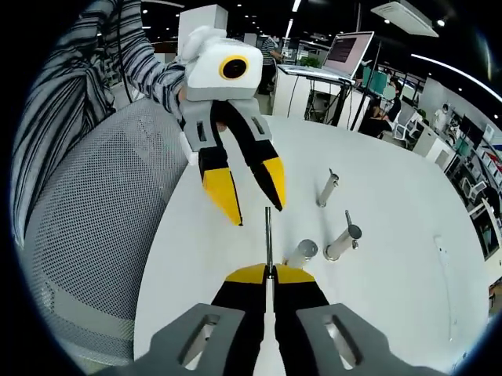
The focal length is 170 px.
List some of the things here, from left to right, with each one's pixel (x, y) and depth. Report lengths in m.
- silver metal cylinder: [307, 249]; 0.143 m
- green plant: [307, 61]; 2.352 m
- silver metal cylinder: [332, 182]; 0.221 m
- silver metal cylinder: [349, 239]; 0.157 m

